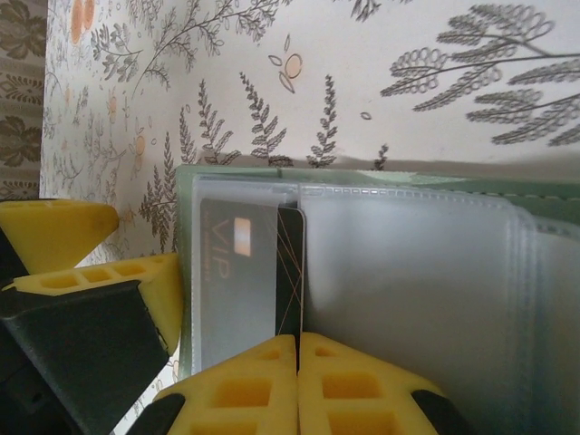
I wonder if the spot at pixel (559, 160) is further away from the camera than the spot at pixel (197, 248). Answer yes or no.

no

Could you tell me how far apart the spot at pixel (202, 166) and the spot at pixel (403, 78) really are? Use a full sentence.

The direct distance between the spot at pixel (202, 166) and the spot at pixel (403, 78) works out to 8.6 centimetres.

In terms of distance to the camera, which is greater: the spot at pixel (202, 166) or the spot at pixel (14, 343)? Use a full sentence.

Looking at the spot at pixel (202, 166) and the spot at pixel (14, 343), the one further back is the spot at pixel (202, 166).

